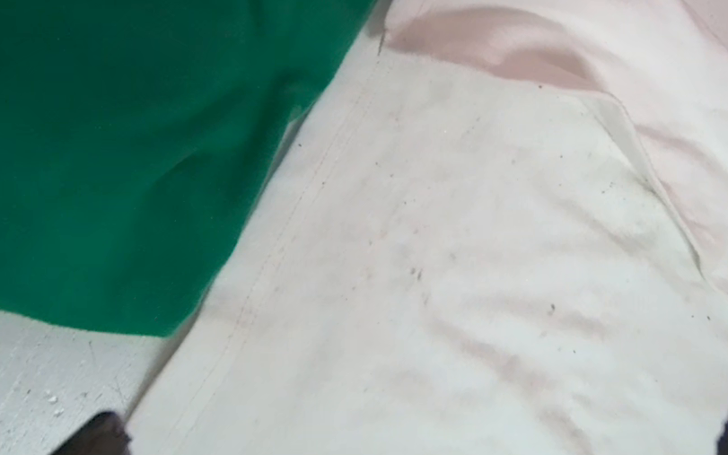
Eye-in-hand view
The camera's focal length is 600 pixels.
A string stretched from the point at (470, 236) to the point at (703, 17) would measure 19.5 centimeters.
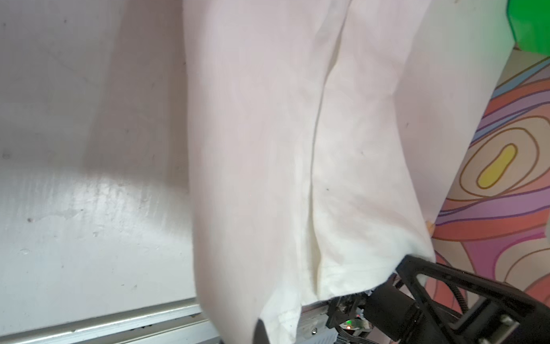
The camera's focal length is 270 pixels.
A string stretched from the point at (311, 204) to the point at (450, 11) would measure 28.0 centimeters.
